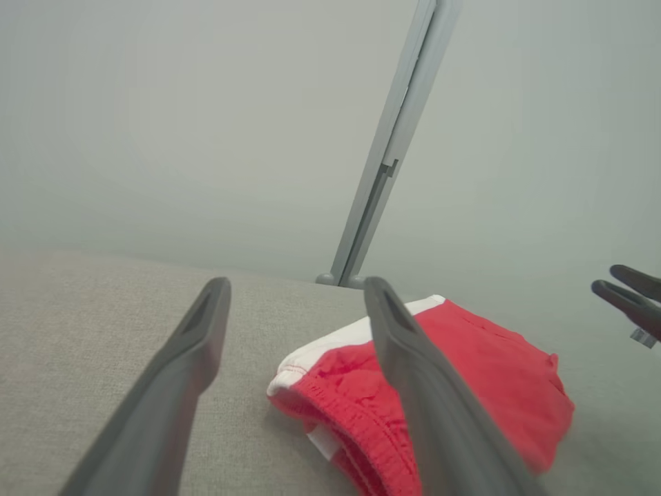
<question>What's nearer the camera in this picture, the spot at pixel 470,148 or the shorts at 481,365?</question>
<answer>the shorts at 481,365</answer>
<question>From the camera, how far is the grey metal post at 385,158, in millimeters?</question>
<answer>approx. 665 mm</answer>
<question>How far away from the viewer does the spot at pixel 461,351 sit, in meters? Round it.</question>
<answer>approx. 0.33 m</answer>
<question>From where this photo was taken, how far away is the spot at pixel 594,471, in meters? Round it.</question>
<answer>approx. 0.26 m</answer>
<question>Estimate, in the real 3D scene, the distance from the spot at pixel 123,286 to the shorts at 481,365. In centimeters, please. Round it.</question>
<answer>approx. 34 cm</answer>
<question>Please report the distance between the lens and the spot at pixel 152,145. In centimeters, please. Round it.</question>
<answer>approx. 54 cm</answer>
